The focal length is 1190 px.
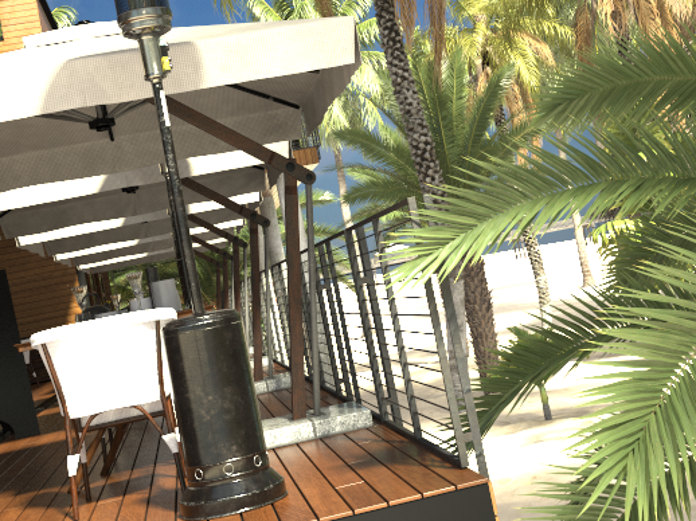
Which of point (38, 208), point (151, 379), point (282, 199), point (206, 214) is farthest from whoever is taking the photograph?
point (282, 199)

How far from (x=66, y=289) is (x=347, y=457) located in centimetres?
1729

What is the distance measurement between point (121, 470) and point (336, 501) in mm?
2437

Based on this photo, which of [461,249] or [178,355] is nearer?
[461,249]

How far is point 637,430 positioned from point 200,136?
512 centimetres

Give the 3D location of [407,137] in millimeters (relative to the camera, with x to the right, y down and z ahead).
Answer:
(1003, -2063, 19868)

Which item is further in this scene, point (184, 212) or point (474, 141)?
point (474, 141)

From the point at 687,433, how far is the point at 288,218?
382 centimetres

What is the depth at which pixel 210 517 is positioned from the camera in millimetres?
4391

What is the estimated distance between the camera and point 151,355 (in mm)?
5106

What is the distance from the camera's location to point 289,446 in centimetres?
593

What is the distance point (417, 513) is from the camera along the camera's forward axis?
13.2 ft

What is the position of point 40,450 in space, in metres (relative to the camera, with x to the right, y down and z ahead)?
(-2.11, 1.30, 8.45)

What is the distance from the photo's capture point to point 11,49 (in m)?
21.8

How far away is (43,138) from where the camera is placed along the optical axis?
7166 mm

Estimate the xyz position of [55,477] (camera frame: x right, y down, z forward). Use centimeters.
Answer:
(-159, 117, 668)

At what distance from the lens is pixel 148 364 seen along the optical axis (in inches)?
201

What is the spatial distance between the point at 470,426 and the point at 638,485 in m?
1.72

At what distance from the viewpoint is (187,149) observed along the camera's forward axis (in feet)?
24.4

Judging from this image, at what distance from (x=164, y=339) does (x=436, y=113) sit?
16842 mm

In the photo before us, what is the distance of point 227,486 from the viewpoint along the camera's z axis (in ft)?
14.5

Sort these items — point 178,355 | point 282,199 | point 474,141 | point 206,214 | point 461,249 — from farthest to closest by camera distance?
point 282,199
point 474,141
point 206,214
point 178,355
point 461,249

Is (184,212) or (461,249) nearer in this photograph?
(461,249)
